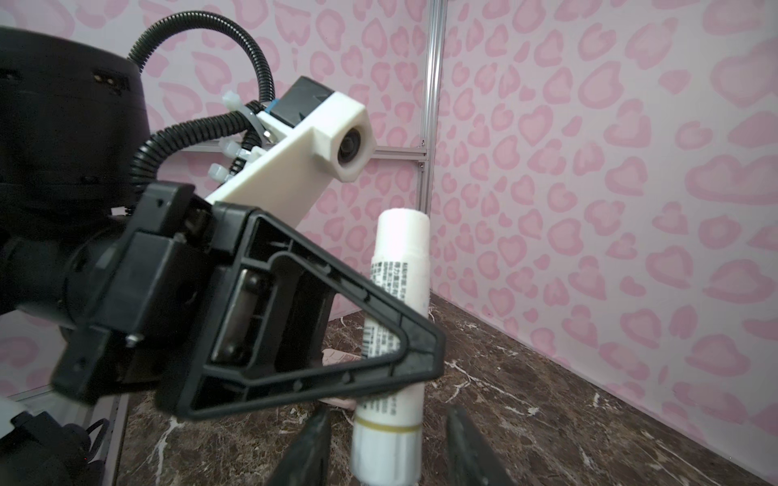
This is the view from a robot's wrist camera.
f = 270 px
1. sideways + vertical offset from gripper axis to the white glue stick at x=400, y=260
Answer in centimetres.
1 centimetre to the right; 3 centimetres up.
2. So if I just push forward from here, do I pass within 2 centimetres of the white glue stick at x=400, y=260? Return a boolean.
False
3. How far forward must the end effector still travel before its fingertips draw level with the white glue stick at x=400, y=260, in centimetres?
3 centimetres.
